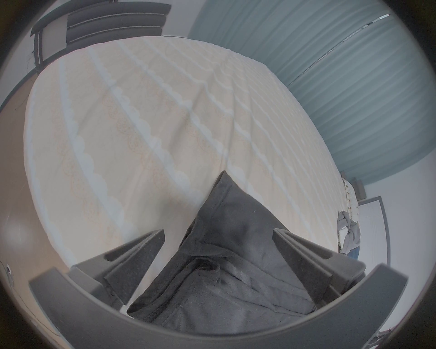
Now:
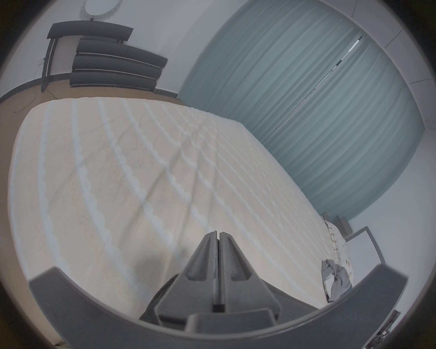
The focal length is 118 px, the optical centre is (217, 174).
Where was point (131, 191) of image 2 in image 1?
[174, 103]
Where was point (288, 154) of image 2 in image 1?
[313, 103]
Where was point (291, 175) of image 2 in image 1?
[314, 125]
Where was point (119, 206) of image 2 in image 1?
[164, 115]
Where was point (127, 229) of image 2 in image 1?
[176, 135]
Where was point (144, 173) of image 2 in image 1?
[184, 89]
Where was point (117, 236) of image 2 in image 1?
[165, 142]
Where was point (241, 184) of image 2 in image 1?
[274, 116]
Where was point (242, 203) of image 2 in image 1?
[277, 131]
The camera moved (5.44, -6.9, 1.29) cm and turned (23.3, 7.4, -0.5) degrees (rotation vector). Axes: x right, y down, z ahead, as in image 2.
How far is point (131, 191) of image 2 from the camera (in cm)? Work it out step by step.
In image 1: (174, 103)
Lens distortion: too large to triangulate
Depth ≈ 16.7 cm
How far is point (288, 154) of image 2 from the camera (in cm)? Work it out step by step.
In image 1: (313, 103)
Lens distortion: too large to triangulate
Depth ≈ 128.4 cm
